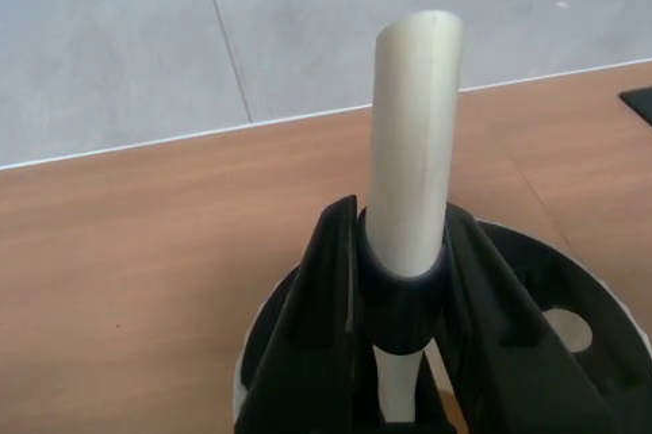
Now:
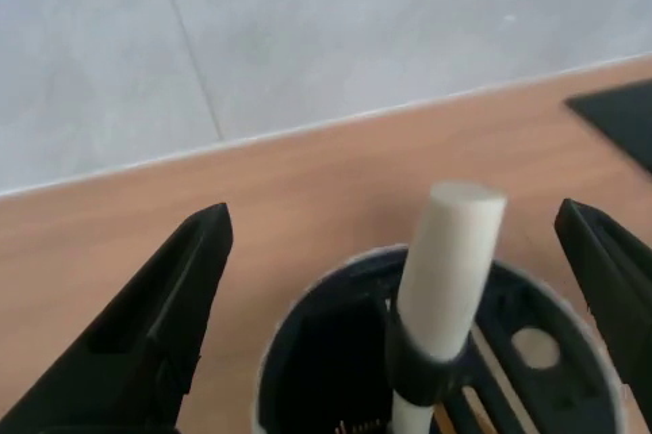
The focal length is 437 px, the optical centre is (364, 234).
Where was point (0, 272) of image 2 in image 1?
[22, 240]
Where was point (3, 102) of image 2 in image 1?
[36, 71]
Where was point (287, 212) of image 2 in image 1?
[309, 198]
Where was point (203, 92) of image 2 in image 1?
[233, 69]
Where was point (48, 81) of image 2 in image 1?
[79, 52]
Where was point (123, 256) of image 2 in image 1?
[140, 232]
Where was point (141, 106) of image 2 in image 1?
[170, 81]
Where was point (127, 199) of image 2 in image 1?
[151, 175]
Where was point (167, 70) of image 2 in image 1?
[197, 45]
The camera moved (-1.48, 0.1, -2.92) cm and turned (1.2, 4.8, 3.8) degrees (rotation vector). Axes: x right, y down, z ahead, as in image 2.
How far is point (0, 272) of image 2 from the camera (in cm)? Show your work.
Same point in image 1: (22, 240)
Lens distortion: too large to triangulate
Depth ≈ 46.9 cm
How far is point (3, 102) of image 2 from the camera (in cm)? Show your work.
Same point in image 1: (36, 71)
Lens distortion: too large to triangulate
Depth ≈ 51.0 cm
